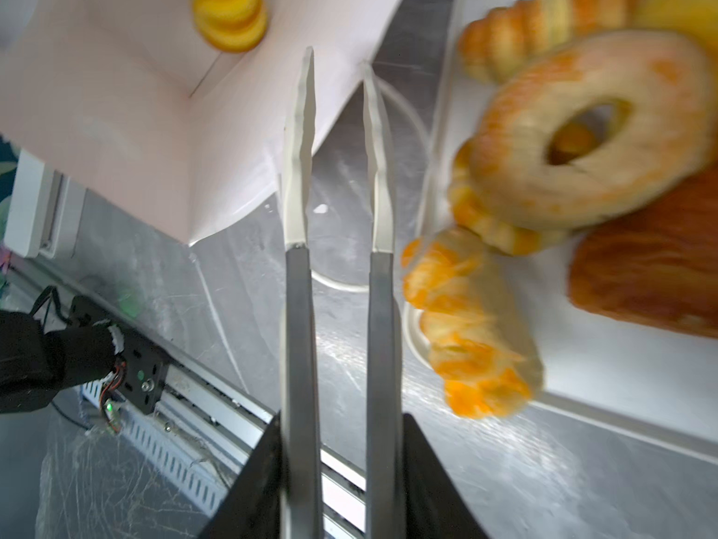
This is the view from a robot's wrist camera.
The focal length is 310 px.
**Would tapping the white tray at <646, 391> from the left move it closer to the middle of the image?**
no

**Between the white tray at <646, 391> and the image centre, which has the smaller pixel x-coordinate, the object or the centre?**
the centre

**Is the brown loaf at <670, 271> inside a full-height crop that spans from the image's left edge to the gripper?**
no

